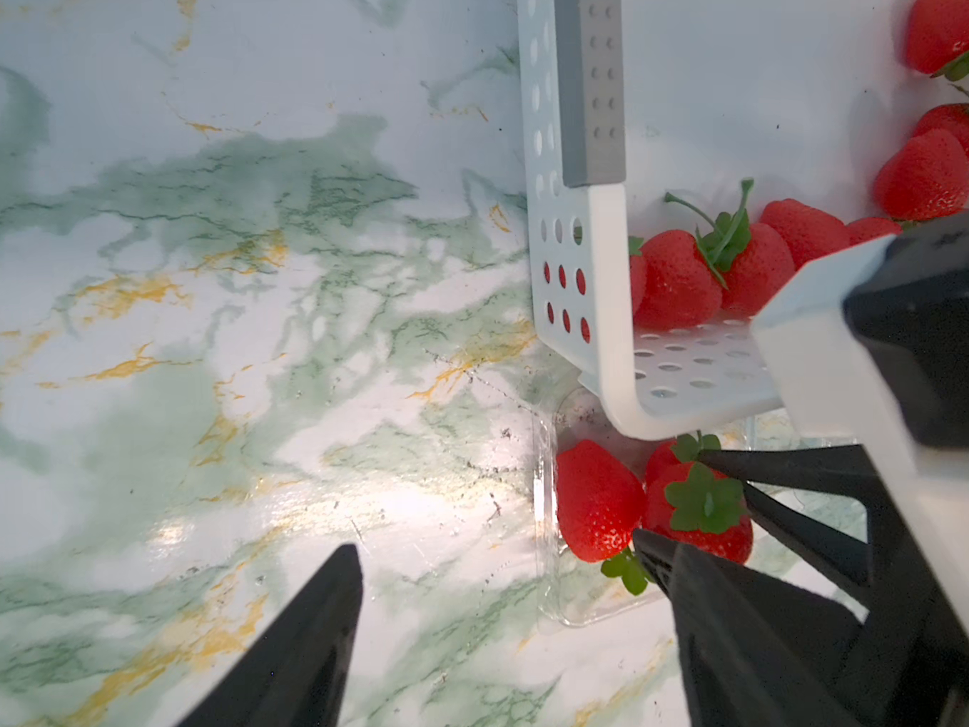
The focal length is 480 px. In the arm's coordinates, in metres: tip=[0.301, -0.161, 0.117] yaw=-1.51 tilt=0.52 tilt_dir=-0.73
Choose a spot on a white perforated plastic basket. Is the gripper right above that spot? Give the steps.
White perforated plastic basket: at (607, 313)
Going straight down, the gripper lands at: (405, 408)
Offset right in the image: about 0.038 m
Offset up in the image: about 0.044 m
Image right, in the arm's axes = (cos(yaw), sin(yaw)) = (cos(-1.51), sin(-1.51)) = (0.061, -0.998)
Image up, in the arm's axes = (-sin(yaw), cos(yaw)) = (0.998, 0.061)
Move = offset right * image right + offset up * image up = 0.038 * (0.061, -0.998) + 0.044 * (0.998, 0.061) = (0.046, -0.035) m
New position = tip + move = (0.301, -0.161) + (0.046, -0.035) = (0.347, -0.196) m
Length of the move = sqrt(0.046^2 + (-0.035)^2) = 0.058 m
Lined up (within 0.02 m)? 0.058 >= 0.02, so no
